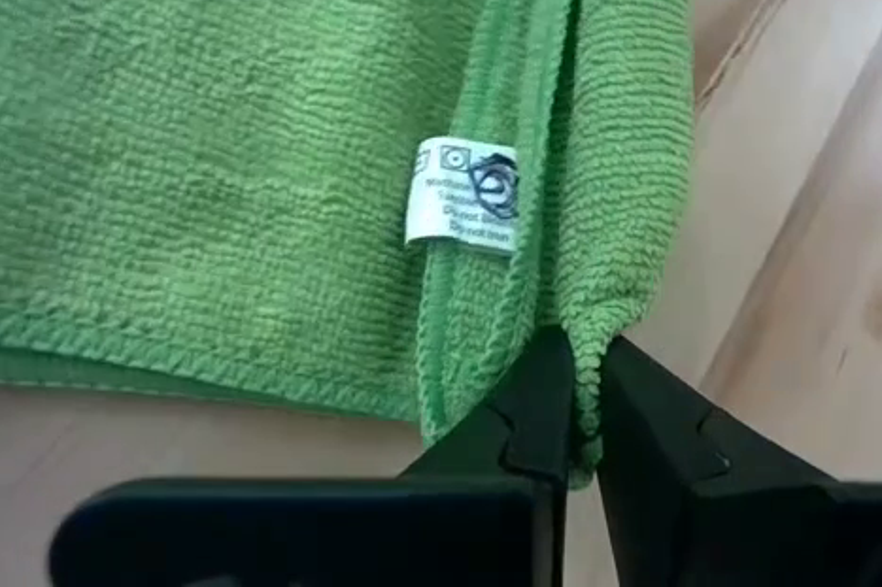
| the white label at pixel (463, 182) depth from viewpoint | 10.9 centimetres |
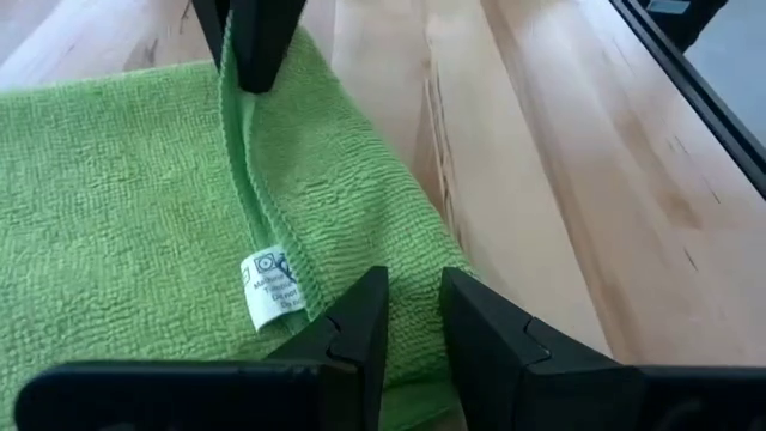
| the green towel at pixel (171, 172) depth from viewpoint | 13.3 centimetres |
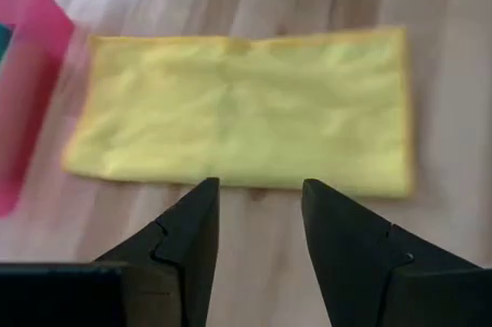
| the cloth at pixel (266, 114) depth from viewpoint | 30.4 centimetres |
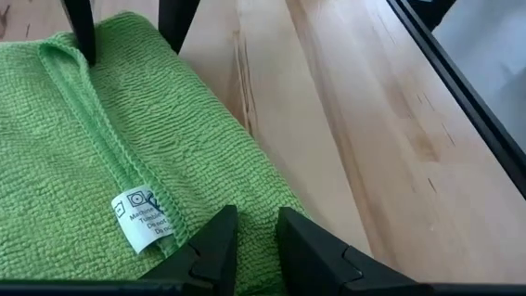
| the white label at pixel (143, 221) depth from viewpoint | 10.3 centimetres |
